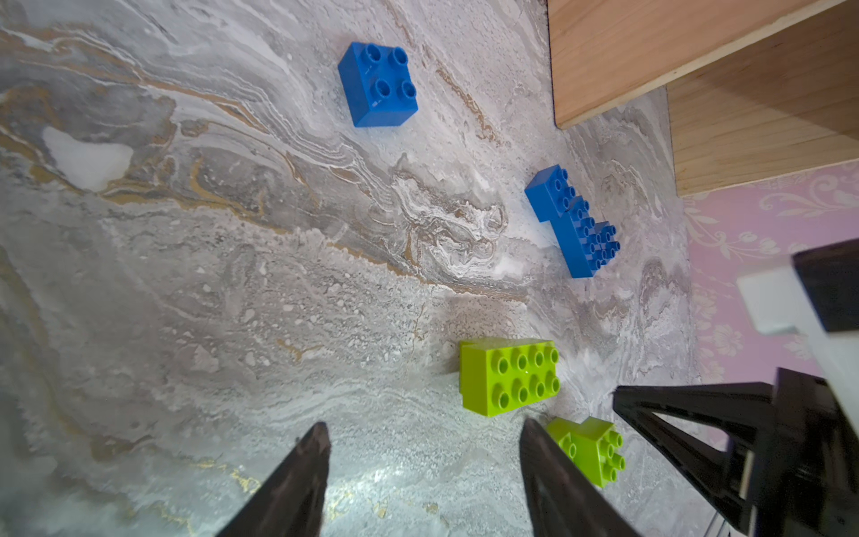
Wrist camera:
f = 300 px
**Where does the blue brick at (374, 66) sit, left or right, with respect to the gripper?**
Left.

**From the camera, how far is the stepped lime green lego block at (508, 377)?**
6.5 in.

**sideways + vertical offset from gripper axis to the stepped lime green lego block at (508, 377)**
Right 1.8 in; down 1.5 in.

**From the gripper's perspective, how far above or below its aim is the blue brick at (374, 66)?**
Up 4.0 in.

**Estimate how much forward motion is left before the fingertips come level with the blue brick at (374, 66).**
4.5 in.

